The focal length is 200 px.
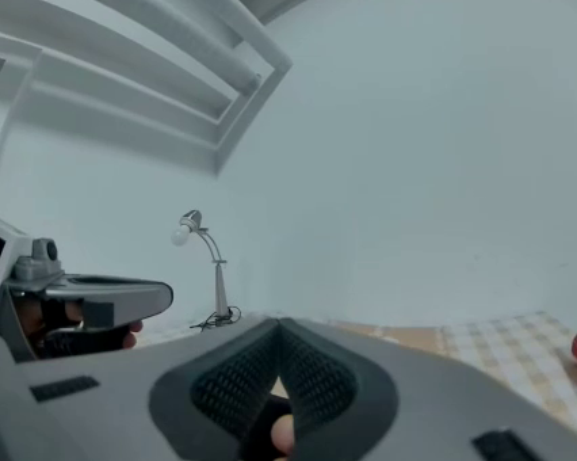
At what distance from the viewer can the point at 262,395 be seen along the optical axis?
0.08 m

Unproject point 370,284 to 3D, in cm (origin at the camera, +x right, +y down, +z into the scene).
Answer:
(25.6, 16.8, 60.9)

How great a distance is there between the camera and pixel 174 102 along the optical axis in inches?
34.10

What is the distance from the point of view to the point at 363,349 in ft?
0.23

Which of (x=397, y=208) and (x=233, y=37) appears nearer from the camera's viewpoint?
(x=397, y=208)

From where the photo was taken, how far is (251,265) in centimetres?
87.0

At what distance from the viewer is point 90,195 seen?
53.6cm

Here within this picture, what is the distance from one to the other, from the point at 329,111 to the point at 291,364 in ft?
2.70

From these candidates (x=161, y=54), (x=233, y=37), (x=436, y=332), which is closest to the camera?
(x=436, y=332)

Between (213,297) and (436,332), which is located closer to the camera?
(436,332)

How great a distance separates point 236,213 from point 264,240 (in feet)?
0.71

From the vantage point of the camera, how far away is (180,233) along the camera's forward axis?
1.647ft

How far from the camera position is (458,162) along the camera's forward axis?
483 mm

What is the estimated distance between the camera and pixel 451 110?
0.48 metres

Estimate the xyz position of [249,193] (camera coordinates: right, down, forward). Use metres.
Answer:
(-0.174, -0.169, 0.899)

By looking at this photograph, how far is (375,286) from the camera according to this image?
1.972 ft

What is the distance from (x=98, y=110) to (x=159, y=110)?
0.30 m

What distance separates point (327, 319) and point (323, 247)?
0.811 ft

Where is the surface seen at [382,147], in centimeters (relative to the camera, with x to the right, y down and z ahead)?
(30.9, -26.8, 60.4)

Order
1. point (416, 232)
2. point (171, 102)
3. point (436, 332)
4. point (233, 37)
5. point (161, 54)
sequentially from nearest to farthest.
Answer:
1. point (436, 332)
2. point (416, 232)
3. point (161, 54)
4. point (171, 102)
5. point (233, 37)

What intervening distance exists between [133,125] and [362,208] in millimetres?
994

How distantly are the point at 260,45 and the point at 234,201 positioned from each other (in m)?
0.73

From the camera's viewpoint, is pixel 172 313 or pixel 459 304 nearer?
pixel 459 304
